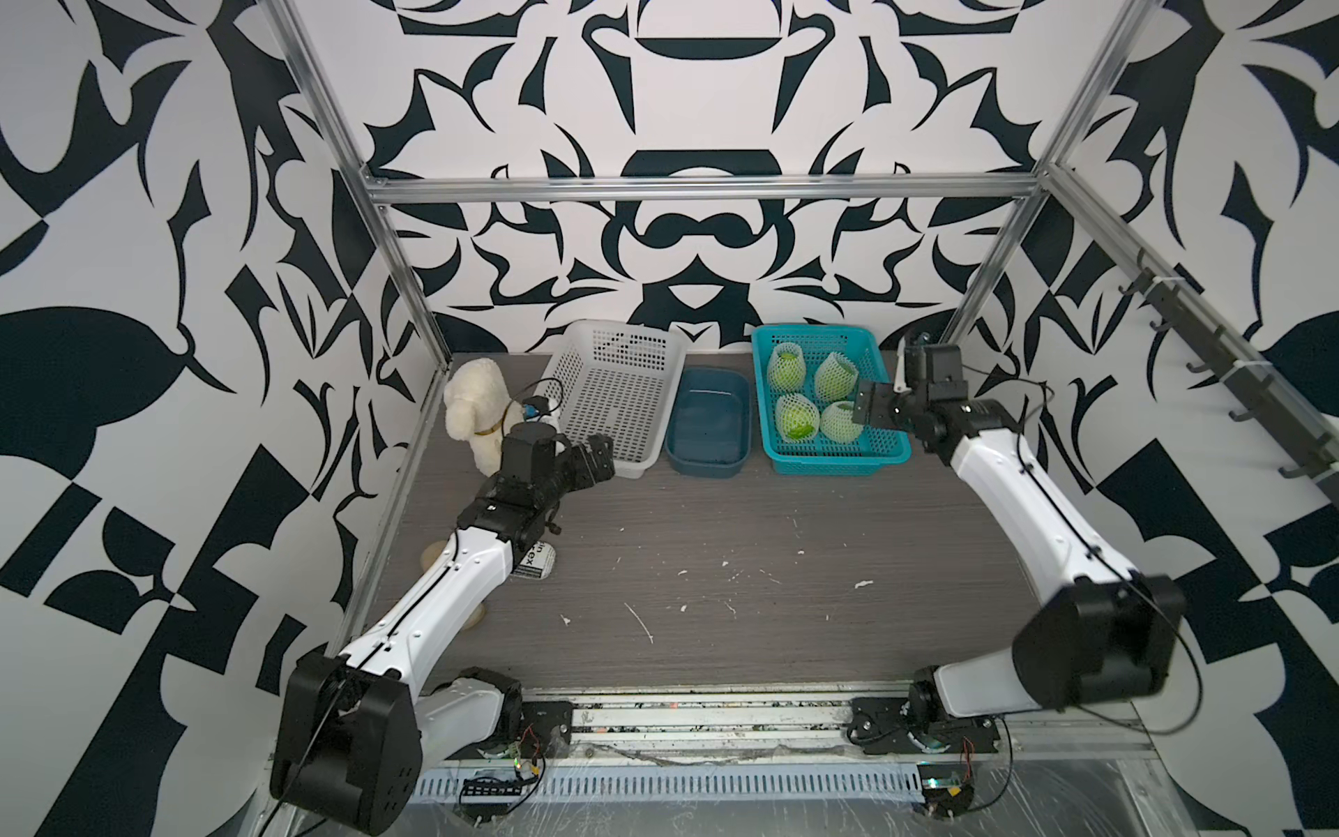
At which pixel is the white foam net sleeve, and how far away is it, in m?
(786, 365), 1.095 m
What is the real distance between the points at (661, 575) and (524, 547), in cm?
36.4
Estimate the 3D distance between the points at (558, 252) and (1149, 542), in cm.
108.4
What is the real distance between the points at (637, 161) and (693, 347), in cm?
45.0
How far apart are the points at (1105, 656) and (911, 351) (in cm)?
36.3
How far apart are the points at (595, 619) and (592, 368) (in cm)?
54.9
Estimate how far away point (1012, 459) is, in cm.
53.5
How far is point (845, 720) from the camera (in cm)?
77.2
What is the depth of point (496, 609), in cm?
87.0
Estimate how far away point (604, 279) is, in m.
1.13
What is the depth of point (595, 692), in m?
0.80
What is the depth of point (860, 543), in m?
0.95
